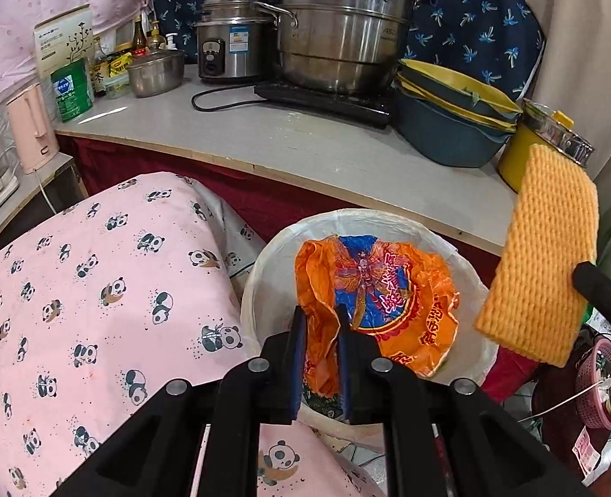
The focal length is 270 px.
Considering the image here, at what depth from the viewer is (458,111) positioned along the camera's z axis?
0.302m

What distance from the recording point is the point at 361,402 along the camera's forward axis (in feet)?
0.214

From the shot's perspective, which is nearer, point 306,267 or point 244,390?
point 244,390

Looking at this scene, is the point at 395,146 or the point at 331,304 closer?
the point at 331,304

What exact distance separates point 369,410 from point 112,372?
0.235m

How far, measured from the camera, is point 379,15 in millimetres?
325

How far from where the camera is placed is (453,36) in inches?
19.23

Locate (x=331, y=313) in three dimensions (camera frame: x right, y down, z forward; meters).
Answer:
(0.010, 0.025, 0.103)

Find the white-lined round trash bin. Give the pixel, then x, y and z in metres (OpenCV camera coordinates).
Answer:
(271, 265), at (-0.034, 0.017, 0.270)

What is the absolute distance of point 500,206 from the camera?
33.8 centimetres

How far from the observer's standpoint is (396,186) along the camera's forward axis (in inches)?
13.21

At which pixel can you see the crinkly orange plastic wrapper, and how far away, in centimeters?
(377,305), 13.1 centimeters

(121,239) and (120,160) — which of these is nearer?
(121,239)

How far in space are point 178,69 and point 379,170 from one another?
0.658 metres

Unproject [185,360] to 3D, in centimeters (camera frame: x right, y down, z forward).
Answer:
(-10.2, 9.4, 19.7)

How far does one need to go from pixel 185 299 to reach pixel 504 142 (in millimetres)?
515

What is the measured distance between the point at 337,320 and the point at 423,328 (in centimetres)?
5.7

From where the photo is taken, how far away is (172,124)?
0.440 metres

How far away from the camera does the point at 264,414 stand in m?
0.066
